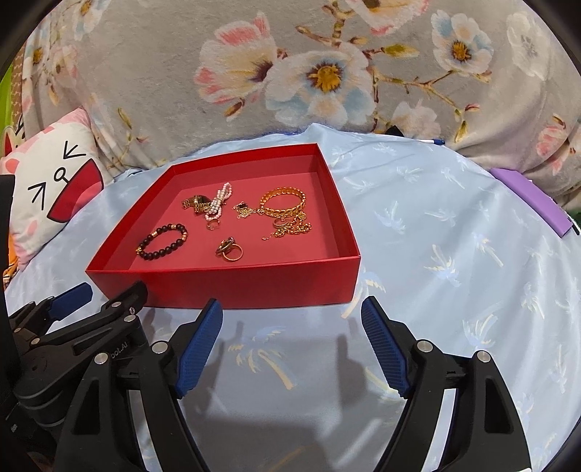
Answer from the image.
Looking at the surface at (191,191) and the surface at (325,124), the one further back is the surface at (325,124).
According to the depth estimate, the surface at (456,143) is 38 cm from the camera.
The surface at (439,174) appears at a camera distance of 30 cm.
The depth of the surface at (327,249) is 21 cm.
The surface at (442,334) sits 13 cm from the camera.
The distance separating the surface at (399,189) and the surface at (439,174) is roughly 11 cm.
